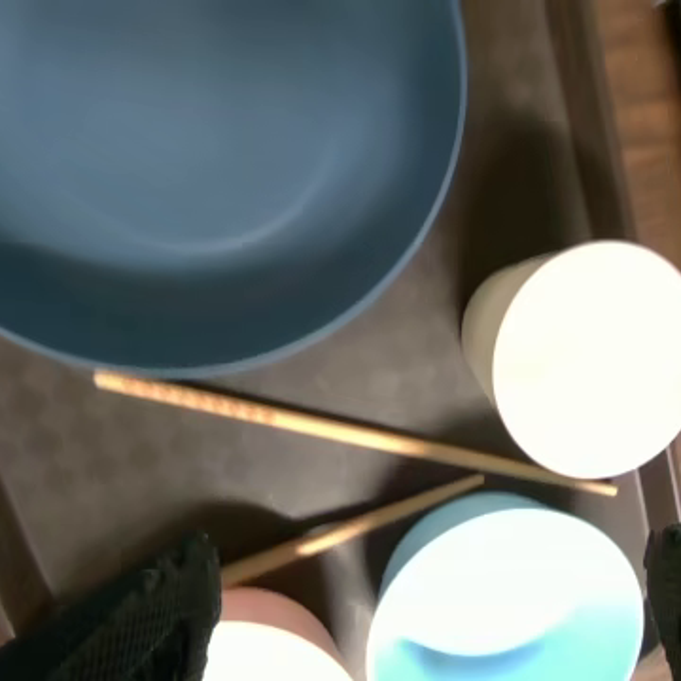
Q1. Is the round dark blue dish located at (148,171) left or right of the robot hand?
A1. left

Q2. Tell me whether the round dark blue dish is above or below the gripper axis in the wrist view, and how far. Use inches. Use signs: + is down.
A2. -1.0

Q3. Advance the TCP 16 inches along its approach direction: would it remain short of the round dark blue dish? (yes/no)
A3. no

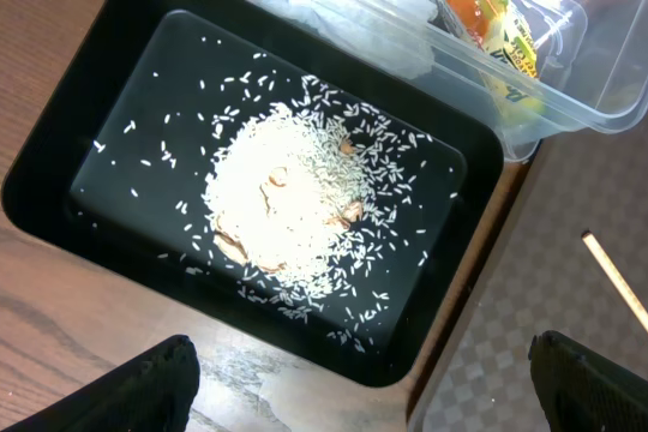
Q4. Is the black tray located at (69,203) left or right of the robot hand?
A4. left

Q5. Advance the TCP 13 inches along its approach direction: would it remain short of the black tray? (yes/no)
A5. no

